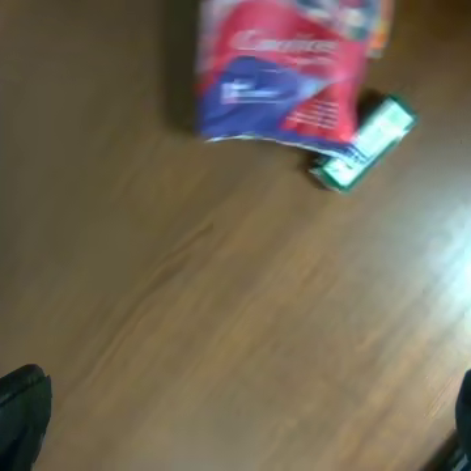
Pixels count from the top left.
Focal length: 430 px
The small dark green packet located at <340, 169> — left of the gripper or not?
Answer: no
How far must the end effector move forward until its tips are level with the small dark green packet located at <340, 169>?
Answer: 29.1 cm
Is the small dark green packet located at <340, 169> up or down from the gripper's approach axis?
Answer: down
